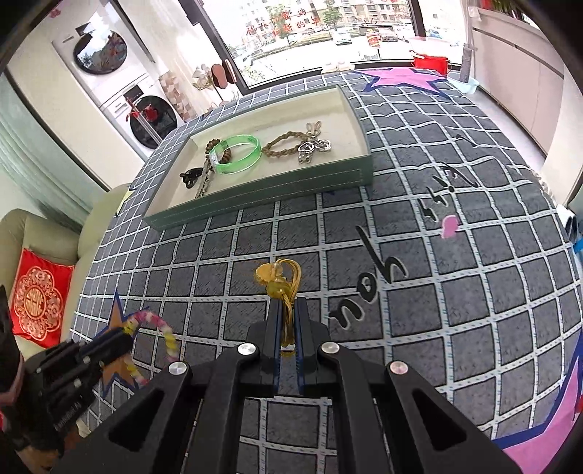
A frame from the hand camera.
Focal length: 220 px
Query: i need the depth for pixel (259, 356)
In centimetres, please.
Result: It's about 7.1 centimetres away.
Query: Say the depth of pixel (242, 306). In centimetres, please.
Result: Its depth is about 17.9 centimetres.
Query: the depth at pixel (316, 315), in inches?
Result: Pixel (316, 315) sits about 6.1 inches away.
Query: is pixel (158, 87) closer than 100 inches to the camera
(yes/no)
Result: Yes
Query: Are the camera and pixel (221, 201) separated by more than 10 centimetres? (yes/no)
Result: Yes
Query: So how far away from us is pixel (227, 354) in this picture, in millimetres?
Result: About 68 millimetres from the camera.
